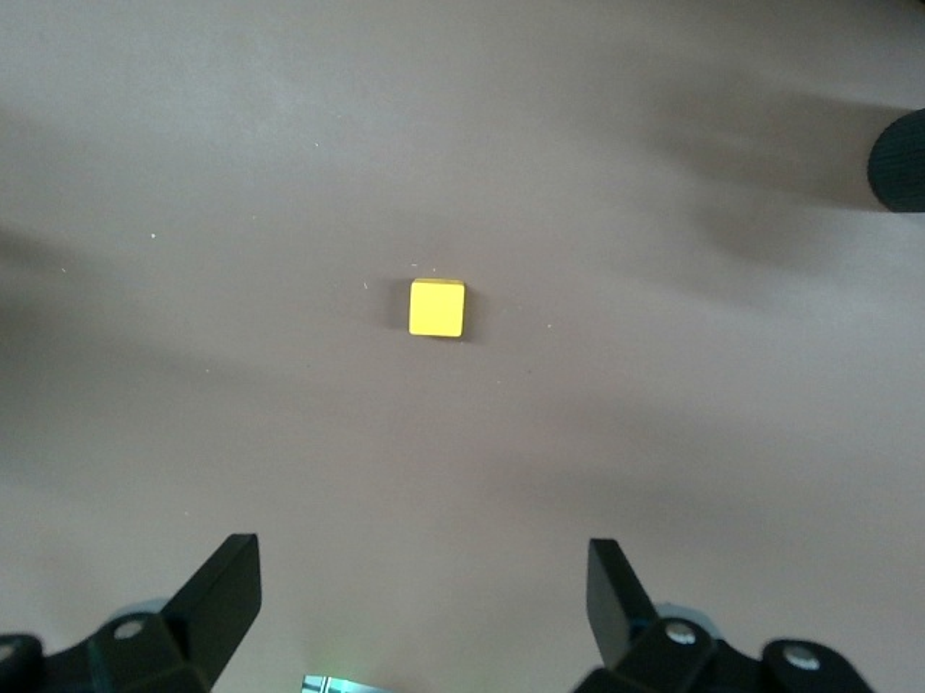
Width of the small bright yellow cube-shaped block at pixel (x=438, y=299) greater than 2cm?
yep

